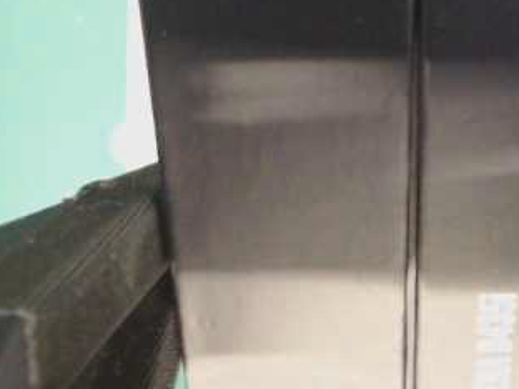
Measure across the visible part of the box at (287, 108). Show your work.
Physical size ≈ 2.9 cm
Edges: (153, 108), (411, 108)
Size in the image = 411 − 153 = 258 px
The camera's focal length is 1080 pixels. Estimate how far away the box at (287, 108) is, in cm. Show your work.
Distance = focal length × physical size / size in the image = 1080 × 2.9 / 258 = 12.1 cm
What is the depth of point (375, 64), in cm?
11.8
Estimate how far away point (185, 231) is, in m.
0.13
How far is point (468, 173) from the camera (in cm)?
12.6
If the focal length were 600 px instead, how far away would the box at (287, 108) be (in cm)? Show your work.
Distance = focal length × physical size / size in the image = 600 × 2.9 / 258 = 6.7 cm
